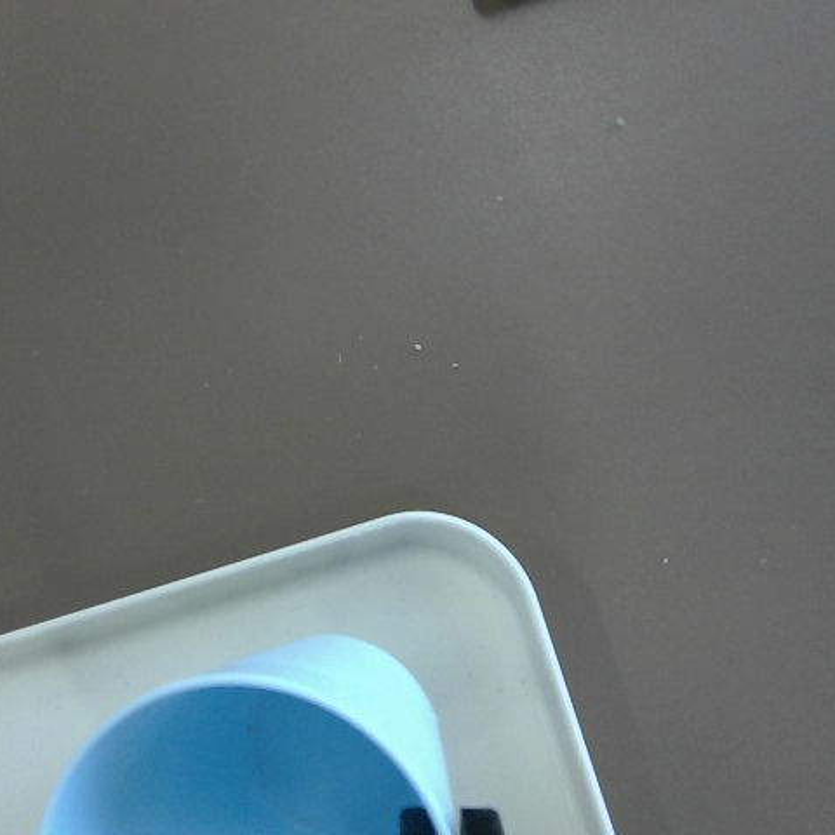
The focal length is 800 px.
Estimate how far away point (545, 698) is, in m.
0.231
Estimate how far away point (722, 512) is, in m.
0.236
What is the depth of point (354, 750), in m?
0.224
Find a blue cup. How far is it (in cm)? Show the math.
Location: (310, 738)
Edge pixels: (98, 734), (439, 734)
Apparent size = 439 - 98 = 341 px
Real size ≈ 9.2 cm
Depth = focal length * real size / apparent size = 800 * 9.2 / 341 = 21.6 cm
